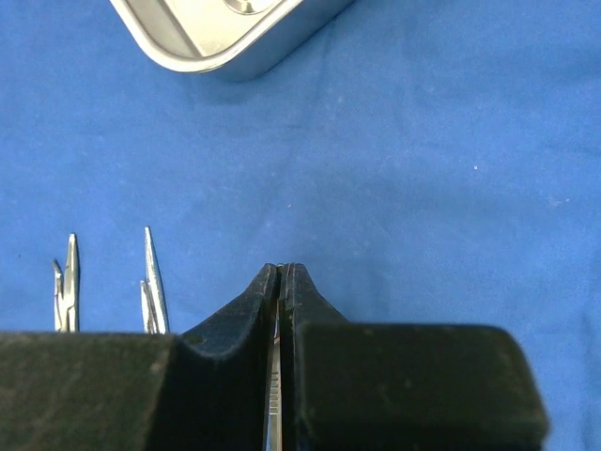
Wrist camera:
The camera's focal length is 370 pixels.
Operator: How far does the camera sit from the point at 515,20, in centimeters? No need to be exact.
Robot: 15 centimeters.
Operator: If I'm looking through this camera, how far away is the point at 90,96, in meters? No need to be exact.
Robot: 0.20 meters.
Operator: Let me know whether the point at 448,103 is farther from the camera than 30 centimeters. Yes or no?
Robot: No.
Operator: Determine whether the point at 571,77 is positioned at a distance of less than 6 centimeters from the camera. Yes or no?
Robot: No.
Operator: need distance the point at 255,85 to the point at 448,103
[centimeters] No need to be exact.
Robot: 9 centimeters.
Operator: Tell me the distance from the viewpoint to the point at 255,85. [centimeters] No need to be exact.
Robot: 18 centimeters.
